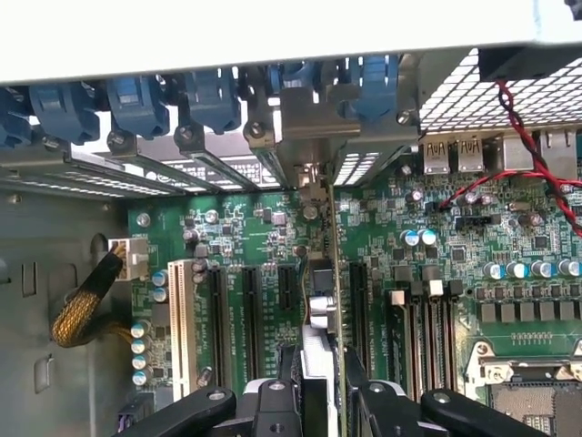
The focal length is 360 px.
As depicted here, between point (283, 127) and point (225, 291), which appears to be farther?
point (225, 291)

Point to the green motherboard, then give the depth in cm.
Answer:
(245, 237), 21.2 cm

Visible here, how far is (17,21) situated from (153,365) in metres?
0.197

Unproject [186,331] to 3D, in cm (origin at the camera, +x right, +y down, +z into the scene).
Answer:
(-5.8, 6.1, 20.1)

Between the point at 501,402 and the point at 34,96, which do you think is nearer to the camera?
the point at 34,96

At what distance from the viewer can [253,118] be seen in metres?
0.101

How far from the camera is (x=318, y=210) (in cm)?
20.9

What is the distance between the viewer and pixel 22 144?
10.3 centimetres

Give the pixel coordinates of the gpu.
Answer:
(324,309)

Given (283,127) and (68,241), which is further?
(68,241)

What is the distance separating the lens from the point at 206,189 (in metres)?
0.200

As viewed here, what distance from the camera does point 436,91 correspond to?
122 millimetres

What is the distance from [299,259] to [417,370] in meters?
0.091

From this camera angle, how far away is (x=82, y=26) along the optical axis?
0.061 m

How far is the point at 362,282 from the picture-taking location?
199 millimetres

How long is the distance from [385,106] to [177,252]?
0.162 metres

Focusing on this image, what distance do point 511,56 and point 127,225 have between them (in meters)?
0.209

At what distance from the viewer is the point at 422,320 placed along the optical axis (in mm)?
200

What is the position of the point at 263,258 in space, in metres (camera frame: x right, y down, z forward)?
(-0.016, 0.021, 0.211)
